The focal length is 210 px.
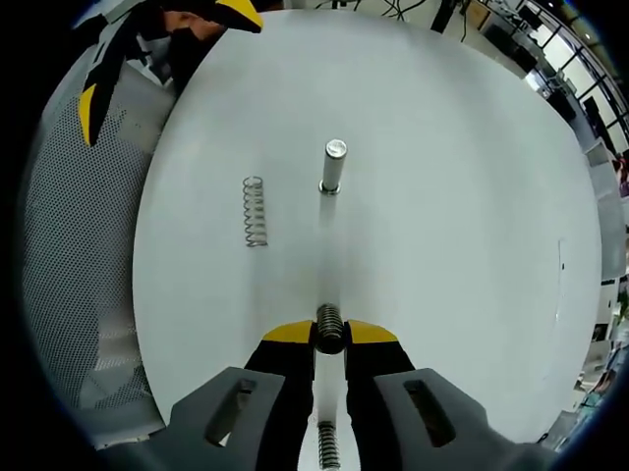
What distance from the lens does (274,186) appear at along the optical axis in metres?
0.16

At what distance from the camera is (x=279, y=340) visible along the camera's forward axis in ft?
0.28

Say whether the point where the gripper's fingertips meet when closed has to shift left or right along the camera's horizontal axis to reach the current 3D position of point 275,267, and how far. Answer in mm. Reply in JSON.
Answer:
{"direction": "left", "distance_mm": 38}

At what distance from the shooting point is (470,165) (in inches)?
6.69

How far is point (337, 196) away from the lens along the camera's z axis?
0.514 feet

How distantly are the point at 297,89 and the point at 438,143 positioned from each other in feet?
0.50

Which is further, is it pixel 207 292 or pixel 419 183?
pixel 419 183

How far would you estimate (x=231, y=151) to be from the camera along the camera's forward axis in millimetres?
161

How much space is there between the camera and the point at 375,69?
189 mm

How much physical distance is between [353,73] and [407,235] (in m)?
0.19

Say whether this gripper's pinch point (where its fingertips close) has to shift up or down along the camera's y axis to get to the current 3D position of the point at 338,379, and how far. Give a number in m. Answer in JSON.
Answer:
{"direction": "down", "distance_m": 0.051}

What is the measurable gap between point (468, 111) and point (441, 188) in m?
0.15

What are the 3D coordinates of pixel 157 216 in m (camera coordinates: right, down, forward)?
(-0.153, -0.016, 0.149)

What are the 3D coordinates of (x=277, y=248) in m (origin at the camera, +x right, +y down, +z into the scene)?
(-0.032, 0.011, 0.148)

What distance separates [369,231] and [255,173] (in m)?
0.10

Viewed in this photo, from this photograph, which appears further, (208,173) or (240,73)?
(240,73)

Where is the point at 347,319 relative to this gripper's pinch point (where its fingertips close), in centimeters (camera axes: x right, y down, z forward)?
(1.4, 0.0, 1.5)

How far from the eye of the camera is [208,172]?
15.7 centimetres

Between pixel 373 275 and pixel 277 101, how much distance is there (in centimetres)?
18.2

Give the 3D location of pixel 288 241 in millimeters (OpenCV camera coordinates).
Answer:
(-25, 6, 149)

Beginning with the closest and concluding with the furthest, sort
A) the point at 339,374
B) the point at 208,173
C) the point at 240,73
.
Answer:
1. the point at 339,374
2. the point at 208,173
3. the point at 240,73

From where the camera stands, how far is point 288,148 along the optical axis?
0.535ft

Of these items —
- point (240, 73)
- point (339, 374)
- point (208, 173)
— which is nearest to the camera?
point (339, 374)

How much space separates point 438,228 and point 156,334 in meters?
0.27

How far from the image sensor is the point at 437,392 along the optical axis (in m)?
0.04

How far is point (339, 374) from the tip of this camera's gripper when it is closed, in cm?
4.8
